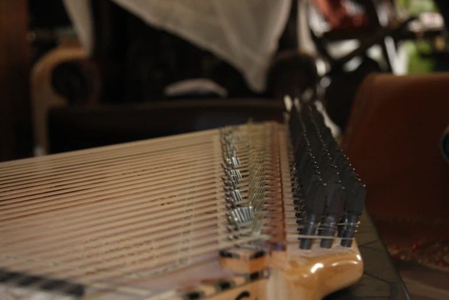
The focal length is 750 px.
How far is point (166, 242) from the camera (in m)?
0.512
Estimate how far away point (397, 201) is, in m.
0.718
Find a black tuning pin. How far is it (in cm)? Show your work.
Position in the image: (312, 211)
Edge pixels: (304, 249), (320, 178)
Size in the image = √((320 - 304)² + (249 - 178)²) = 73 px
Actual size ≈ 5.0 cm
Depth = focal length × actual size / size in the image = 750 × 5.0 / 73 = 51.4 cm
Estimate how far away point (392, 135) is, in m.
0.741
